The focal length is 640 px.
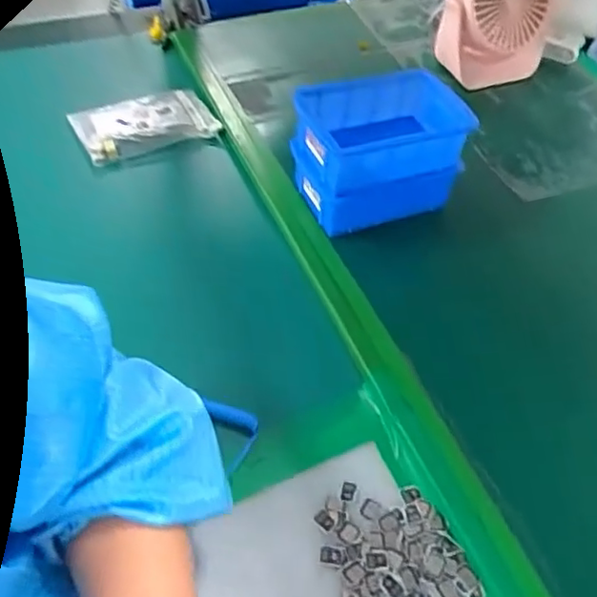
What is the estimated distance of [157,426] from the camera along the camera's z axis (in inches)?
13.74

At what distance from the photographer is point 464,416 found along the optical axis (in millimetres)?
759

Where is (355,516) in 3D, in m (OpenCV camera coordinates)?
(0.039, 0.151, 0.441)

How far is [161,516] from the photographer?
0.329 meters

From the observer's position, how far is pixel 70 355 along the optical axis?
0.331 metres

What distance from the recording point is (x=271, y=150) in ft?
2.128

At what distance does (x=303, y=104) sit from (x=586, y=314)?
0.373 metres

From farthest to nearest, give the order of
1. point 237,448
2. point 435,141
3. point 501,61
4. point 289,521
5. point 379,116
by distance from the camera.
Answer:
point 501,61, point 379,116, point 435,141, point 237,448, point 289,521

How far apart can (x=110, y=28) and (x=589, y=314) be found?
2.153 ft

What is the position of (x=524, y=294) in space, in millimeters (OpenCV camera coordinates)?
(244, -5, 687)

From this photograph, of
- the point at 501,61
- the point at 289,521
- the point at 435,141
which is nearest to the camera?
the point at 289,521

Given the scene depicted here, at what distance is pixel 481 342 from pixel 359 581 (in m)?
0.368

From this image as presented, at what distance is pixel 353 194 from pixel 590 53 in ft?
1.557

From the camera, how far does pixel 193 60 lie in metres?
0.757

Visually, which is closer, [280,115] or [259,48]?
[280,115]

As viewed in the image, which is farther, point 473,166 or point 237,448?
point 473,166

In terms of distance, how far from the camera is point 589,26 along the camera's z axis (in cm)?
77.3

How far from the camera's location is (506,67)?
0.751 meters

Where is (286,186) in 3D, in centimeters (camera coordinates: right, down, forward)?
(-1.2, -11.0, 62.5)

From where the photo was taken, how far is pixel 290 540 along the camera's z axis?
42.6cm

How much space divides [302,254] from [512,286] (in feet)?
0.818

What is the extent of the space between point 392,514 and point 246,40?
56.0 cm

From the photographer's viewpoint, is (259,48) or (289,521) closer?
(289,521)
